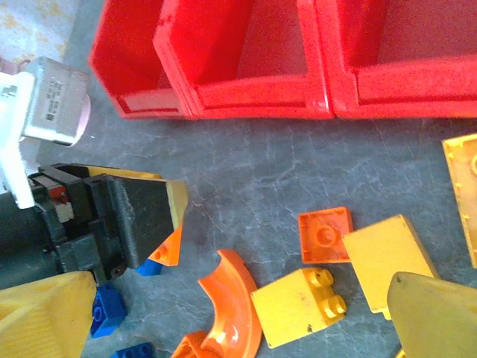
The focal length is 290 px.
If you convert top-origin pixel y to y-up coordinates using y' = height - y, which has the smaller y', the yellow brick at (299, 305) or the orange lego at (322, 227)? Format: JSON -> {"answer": "the yellow brick"}
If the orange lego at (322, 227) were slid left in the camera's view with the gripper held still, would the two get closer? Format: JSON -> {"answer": "yes"}
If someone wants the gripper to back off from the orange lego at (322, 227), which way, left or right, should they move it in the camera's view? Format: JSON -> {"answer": "left"}
